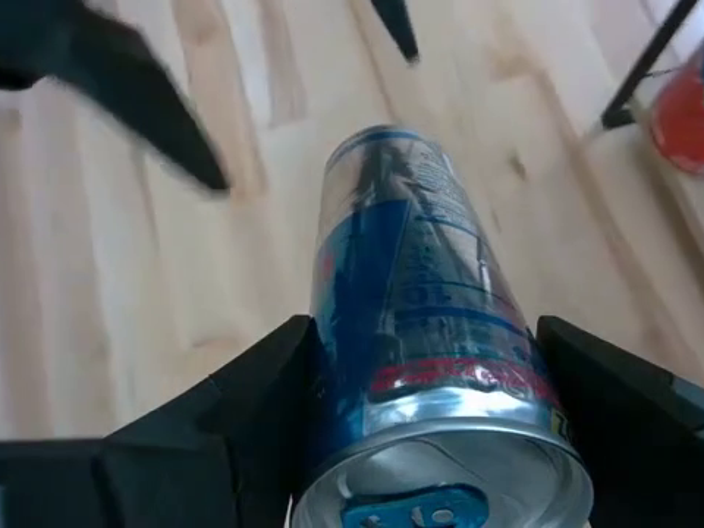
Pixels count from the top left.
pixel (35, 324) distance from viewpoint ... 35.0 cm
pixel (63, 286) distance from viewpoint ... 35.4 cm
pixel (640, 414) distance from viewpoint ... 6.4 cm
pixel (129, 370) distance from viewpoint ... 33.2 cm
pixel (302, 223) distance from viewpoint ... 33.8 cm
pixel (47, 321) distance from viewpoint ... 34.9 cm
